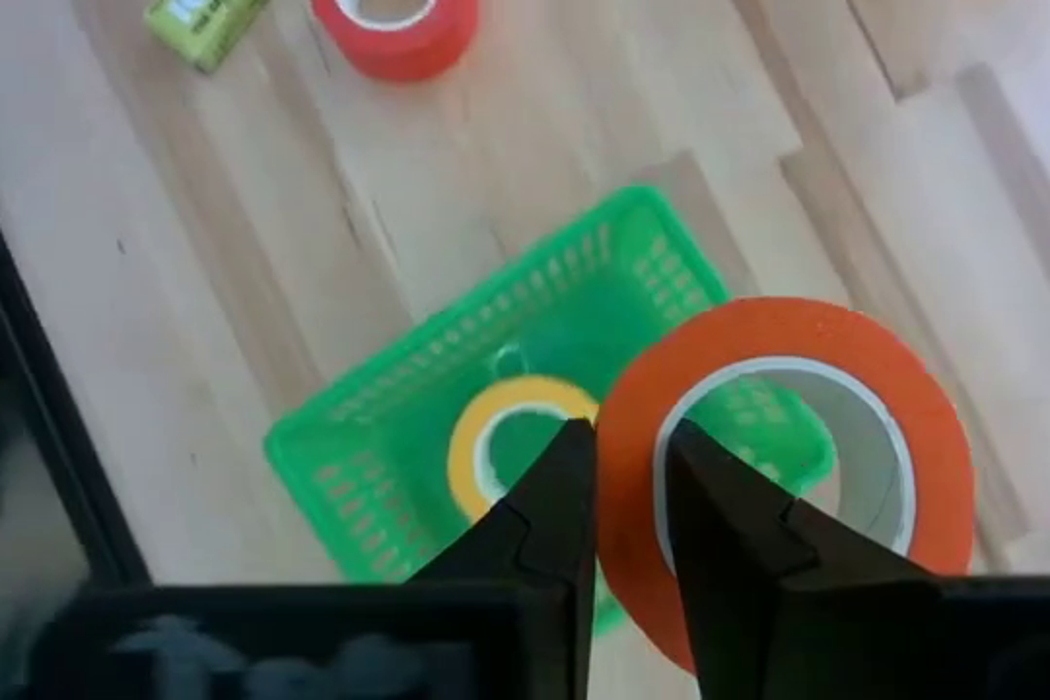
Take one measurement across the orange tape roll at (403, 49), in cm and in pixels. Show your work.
Real span: about 5.2 cm
Edges: (335, 40), (469, 40)
Apparent span = 469 - 335 = 134 px
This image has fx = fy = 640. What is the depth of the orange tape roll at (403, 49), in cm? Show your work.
Distance from the camera = focal length * real span / apparent span = 640 * 5.2 / 134 = 24.8 cm
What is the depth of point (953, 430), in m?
0.11
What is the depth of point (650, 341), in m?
0.26
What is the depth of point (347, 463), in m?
0.23
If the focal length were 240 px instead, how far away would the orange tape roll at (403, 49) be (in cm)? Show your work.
Distance from the camera = focal length * real span / apparent span = 240 * 5.2 / 134 = 9.3 cm
